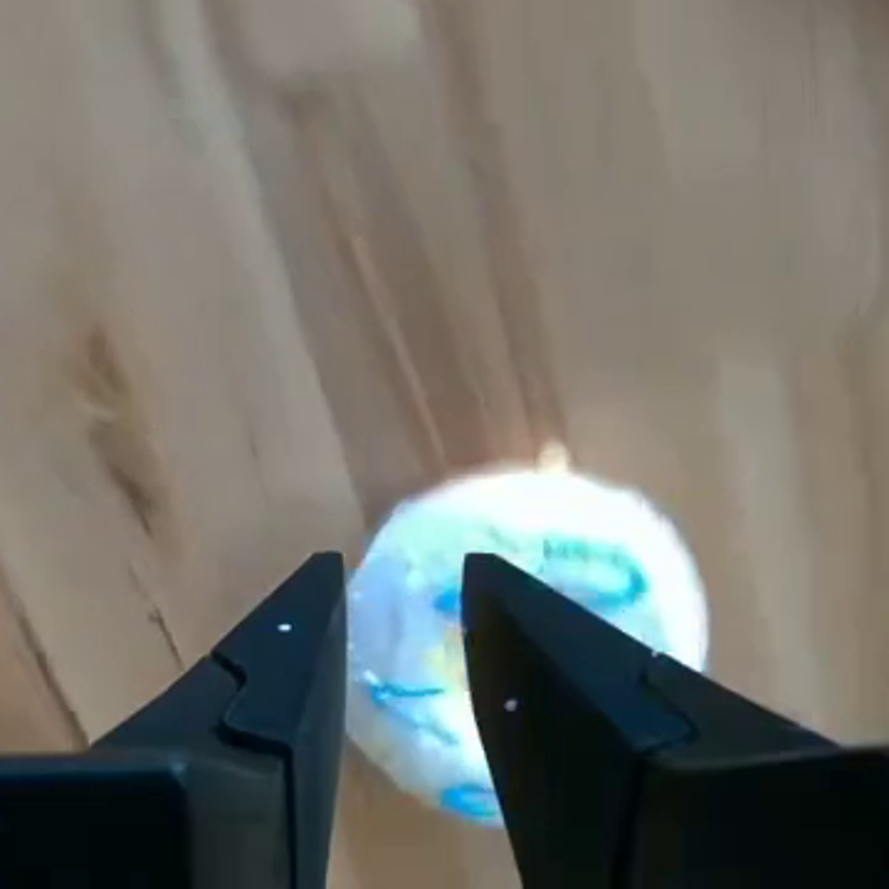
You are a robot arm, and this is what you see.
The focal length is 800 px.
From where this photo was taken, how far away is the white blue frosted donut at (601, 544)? 16.8 centimeters.
